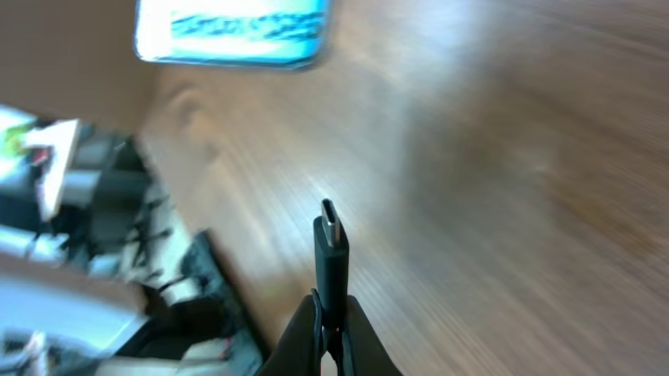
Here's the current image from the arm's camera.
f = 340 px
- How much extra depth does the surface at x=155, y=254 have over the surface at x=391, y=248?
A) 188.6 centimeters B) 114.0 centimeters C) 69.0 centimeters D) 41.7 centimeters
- A
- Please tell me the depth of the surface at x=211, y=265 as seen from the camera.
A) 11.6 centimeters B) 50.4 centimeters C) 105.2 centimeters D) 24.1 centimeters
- B
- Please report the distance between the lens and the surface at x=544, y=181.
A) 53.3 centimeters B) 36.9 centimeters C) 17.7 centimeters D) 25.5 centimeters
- D
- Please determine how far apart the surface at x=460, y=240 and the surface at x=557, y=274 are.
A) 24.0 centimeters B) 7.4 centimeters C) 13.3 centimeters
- B
